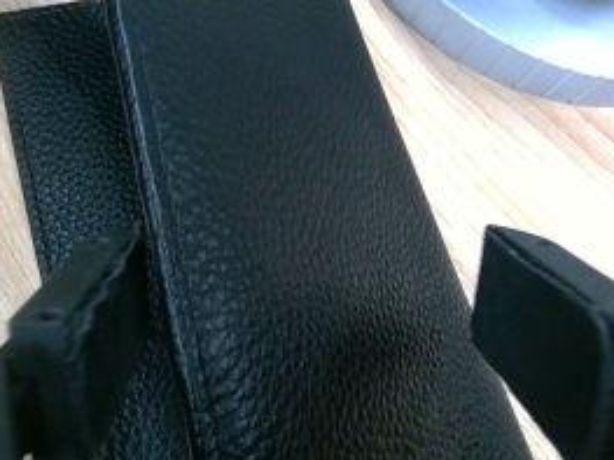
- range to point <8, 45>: 0.128 m.
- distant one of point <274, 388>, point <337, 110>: Point <337, 110>.
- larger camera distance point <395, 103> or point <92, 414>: Point <395, 103>.
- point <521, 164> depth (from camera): 0.162 m.
